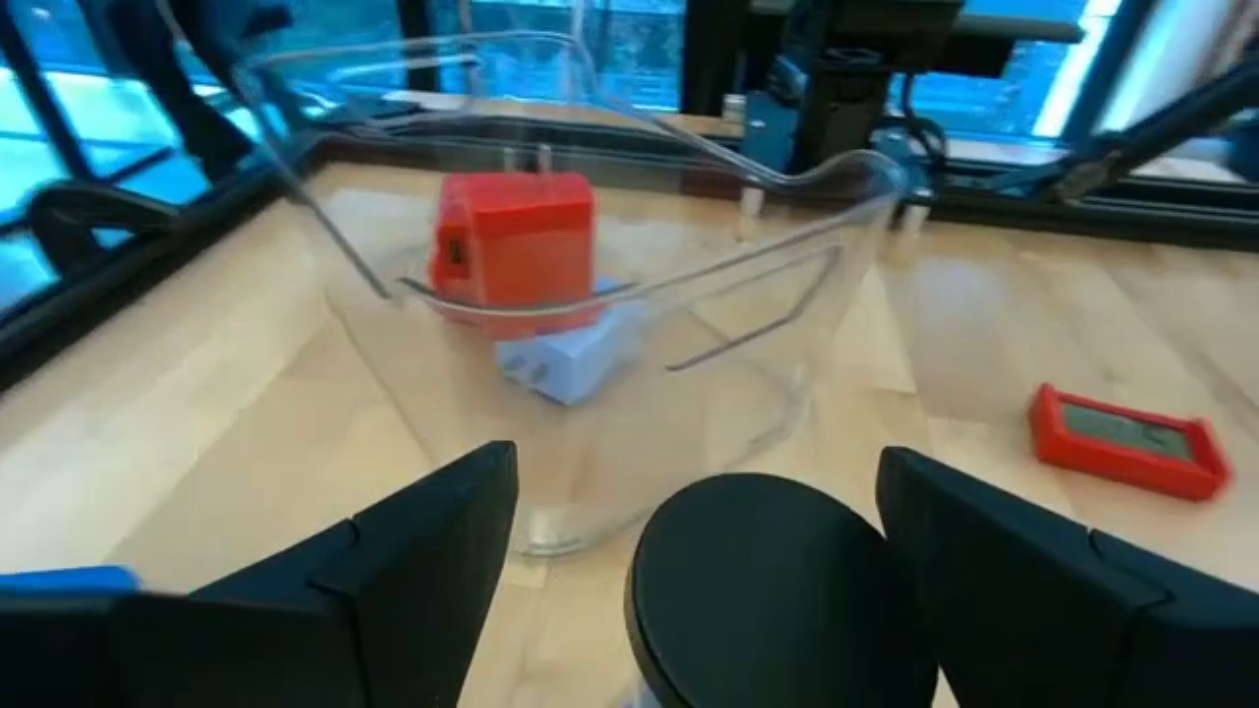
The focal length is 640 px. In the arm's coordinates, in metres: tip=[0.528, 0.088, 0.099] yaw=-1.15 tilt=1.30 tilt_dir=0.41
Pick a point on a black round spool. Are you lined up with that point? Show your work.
Black round spool: at (758, 579)
Spot straight below the gripper: (693, 474)
Error right in the image: about 0.009 m
Error up in the image: about -0.019 m
Image right, in the arm's axes = (cos(yaw), sin(yaw)) = (cos(-1.15), sin(-1.15)) = (0.408, -0.913)
Image up, in the arm's axes = (-sin(yaw), cos(yaw)) = (0.913, 0.408)
Move = error right * image right + error up * image up = 0.009 * (0.408, -0.913) + (-0.019) * (0.913, 0.408) = (-0.014, -0.016) m
New position = tip + move = (0.528, 0.088) + (-0.014, -0.016) = (0.514, 0.072) m
Length of the move = sqrt((-0.014)^2 + (-0.016)^2) = 0.021 m
Lined up (within 0.02 m)? 0.021 >= 0.02, so no
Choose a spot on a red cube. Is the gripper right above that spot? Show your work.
Red cube: at (516, 240)
Spot straight below the gripper: (693, 474)
Error right in the image: about -0.053 m
Error up in the image: about 0.136 m
Image right, in the arm's axes = (cos(yaw), sin(yaw)) = (cos(-1.15), sin(-1.15)) = (0.408, -0.913)
Image up, in the arm's axes = (-sin(yaw), cos(yaw)) = (0.913, 0.408)
Move = error right * image right + error up * image up = -0.053 * (0.408, -0.913) + 0.136 * (0.913, 0.408) = (0.103, 0.104) m
New position = tip + move = (0.528, 0.088) + (0.103, 0.104) = (0.631, 0.192) m
Length of the move = sqrt(0.103^2 + 0.104^2) = 0.146 m
Lined up (within 0.02 m)? 0.146 >= 0.02, so no
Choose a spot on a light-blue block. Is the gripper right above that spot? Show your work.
Light-blue block: at (561, 358)
Spot straight below the gripper: (693, 474)
Error right in the image: about -0.037 m
Error up in the image: about 0.134 m
Image right, in the arm's axes = (cos(yaw), sin(yaw)) = (cos(-1.15), sin(-1.15)) = (0.408, -0.913)
Image up, in the arm's axes = (-sin(yaw), cos(yaw)) = (0.913, 0.408)
Move = error right * image right + error up * image up = -0.037 * (0.408, -0.913) + 0.134 * (0.913, 0.408) = (0.107, 0.088) m
New position = tip + move = (0.528, 0.088) + (0.107, 0.088) = (0.635, 0.176) m
Length of the move = sqrt(0.107^2 + 0.088^2) = 0.139 m
Lined up (within 0.02 m)? 0.139 >= 0.02, so no
